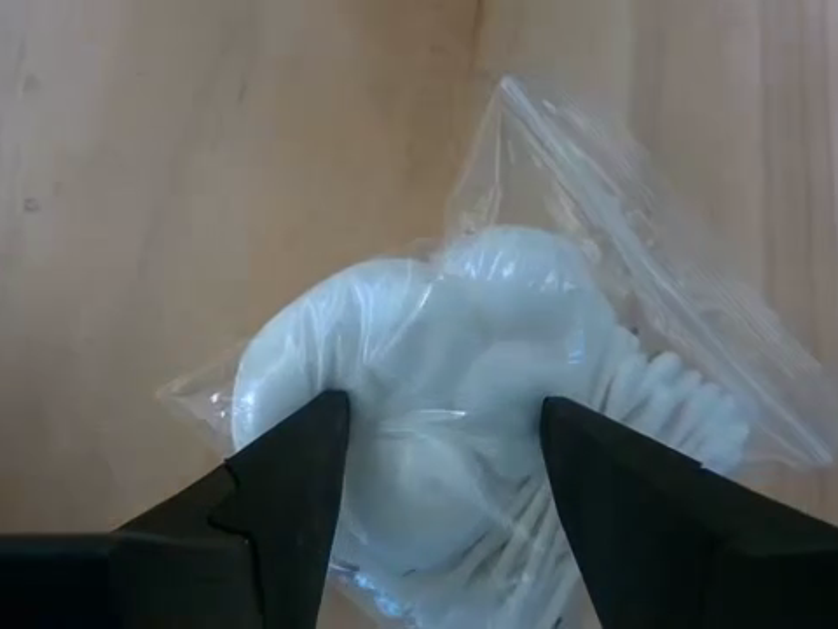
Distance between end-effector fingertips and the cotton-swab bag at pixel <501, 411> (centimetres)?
1.2 cm
